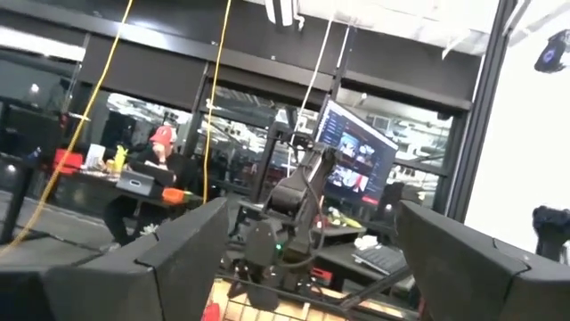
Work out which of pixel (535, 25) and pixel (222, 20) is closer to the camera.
pixel (535, 25)
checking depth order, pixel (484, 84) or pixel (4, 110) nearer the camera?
pixel (484, 84)
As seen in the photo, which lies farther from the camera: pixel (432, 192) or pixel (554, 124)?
pixel (432, 192)
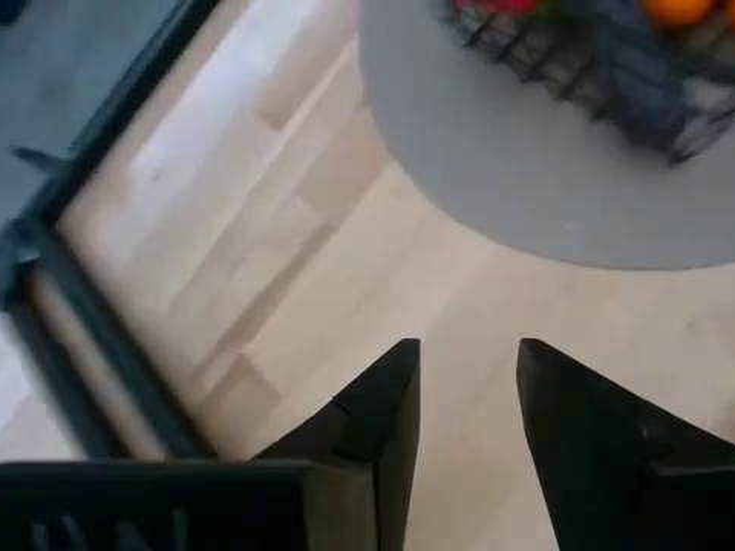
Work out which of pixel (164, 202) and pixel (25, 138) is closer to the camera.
pixel (164, 202)
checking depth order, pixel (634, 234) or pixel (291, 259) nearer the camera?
pixel (634, 234)
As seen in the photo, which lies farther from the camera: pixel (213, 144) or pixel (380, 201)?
pixel (213, 144)
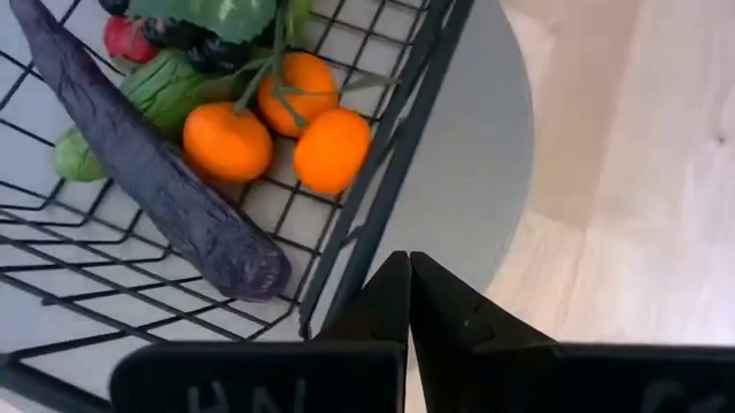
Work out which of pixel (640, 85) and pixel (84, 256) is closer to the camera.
pixel (84, 256)
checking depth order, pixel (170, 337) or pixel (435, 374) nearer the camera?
pixel (435, 374)
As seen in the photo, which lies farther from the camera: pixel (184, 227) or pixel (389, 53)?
pixel (389, 53)
